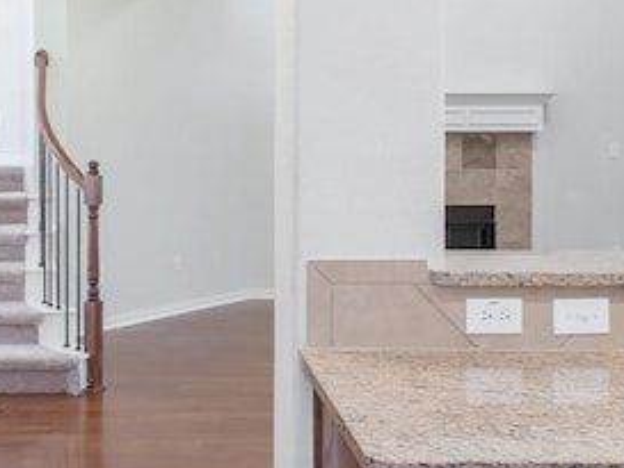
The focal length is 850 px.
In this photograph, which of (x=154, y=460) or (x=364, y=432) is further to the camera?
(x=154, y=460)

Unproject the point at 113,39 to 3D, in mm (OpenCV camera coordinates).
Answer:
(-1540, -1506, 6372)

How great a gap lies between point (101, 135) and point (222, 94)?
1376mm

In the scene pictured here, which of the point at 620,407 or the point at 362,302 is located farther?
the point at 362,302

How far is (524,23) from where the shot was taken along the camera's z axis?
733 cm

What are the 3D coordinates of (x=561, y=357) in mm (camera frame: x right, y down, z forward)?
(515, 252, 1933)

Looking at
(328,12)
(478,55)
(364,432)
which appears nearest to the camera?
(364,432)

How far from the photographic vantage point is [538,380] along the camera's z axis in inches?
69.3

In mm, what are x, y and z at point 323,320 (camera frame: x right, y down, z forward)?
(19, 184, 1907)

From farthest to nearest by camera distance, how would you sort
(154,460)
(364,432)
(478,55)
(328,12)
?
1. (478,55)
2. (154,460)
3. (328,12)
4. (364,432)

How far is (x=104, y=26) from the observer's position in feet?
20.6

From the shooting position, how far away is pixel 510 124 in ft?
24.0

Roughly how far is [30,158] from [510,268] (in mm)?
4257

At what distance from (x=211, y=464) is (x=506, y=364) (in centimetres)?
225

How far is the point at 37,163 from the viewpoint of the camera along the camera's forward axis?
5.42 metres

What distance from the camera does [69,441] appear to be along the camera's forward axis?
157 inches

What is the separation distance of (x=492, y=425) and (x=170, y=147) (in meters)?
5.73

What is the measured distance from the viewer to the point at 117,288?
6.47 meters

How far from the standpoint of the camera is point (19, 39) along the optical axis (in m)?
6.04

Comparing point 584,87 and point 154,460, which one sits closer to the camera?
point 154,460

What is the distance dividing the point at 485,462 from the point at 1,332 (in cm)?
405

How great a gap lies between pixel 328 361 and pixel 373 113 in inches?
21.1

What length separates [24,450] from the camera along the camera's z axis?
3866 millimetres
